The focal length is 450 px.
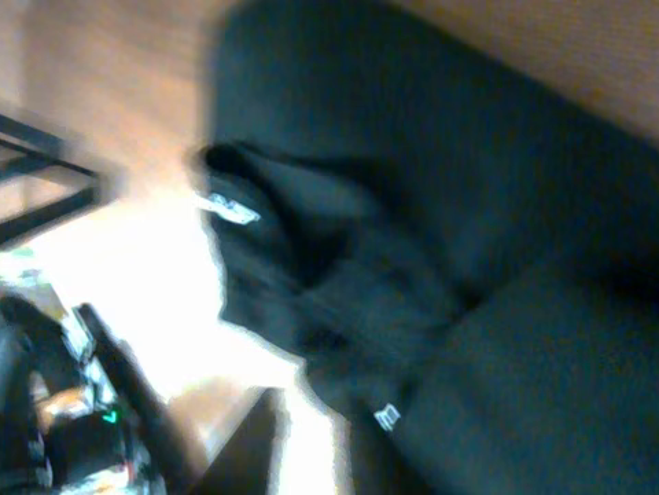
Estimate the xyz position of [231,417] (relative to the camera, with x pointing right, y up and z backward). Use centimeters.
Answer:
(-7.6, -13.1, -34.1)

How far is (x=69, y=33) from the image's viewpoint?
527 mm

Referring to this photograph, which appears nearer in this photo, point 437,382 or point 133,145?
point 437,382

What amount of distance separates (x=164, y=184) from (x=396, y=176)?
0.265 m

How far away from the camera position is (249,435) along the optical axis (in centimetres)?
6.9

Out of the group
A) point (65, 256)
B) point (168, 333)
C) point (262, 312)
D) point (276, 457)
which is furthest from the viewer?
point (65, 256)

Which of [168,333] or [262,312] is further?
[168,333]

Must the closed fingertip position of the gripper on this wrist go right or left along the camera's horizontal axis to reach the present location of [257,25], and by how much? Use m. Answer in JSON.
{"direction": "left", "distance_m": 0.033}

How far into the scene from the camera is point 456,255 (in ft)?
0.584

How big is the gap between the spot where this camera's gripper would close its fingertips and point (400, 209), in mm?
111

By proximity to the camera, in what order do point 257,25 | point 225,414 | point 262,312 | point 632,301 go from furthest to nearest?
point 225,414 → point 262,312 → point 257,25 → point 632,301

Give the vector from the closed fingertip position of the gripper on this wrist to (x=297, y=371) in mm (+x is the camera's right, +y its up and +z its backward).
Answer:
(-16, -44, -187)

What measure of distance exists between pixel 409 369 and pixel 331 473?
0.111 m

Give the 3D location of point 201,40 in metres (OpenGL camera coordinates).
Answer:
(-0.095, 0.153, -0.324)

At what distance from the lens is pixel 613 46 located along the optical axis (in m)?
0.152

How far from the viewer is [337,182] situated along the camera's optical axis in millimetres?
193

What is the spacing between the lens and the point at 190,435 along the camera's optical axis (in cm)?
39.3

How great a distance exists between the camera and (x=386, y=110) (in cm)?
19.0

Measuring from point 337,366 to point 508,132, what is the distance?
134 mm

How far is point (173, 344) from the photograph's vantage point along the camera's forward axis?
1.317 ft

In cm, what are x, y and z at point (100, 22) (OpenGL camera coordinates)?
(-24.1, 23.7, -45.4)

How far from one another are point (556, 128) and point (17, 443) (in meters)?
0.434

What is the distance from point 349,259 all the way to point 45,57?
2.099 ft

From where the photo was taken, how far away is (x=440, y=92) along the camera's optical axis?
0.594 ft

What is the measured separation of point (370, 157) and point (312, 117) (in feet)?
0.112

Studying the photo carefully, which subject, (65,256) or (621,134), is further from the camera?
(65,256)

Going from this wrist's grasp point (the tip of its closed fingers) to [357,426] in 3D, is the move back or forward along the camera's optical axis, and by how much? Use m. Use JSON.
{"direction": "back", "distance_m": 0.021}
